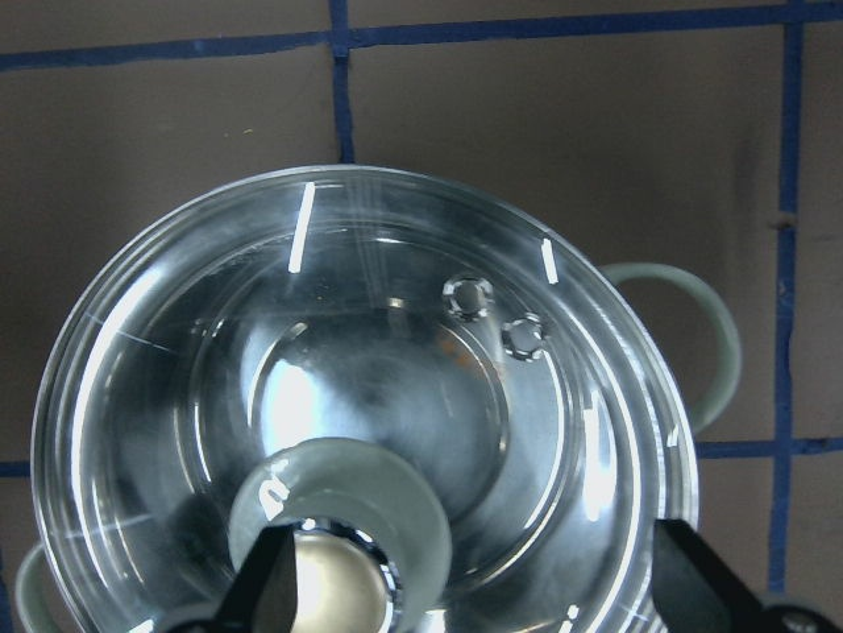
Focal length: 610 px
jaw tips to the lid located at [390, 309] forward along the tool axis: 14 centimeters
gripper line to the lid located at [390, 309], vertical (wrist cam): up: 5 centimeters
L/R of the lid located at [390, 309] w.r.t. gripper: left
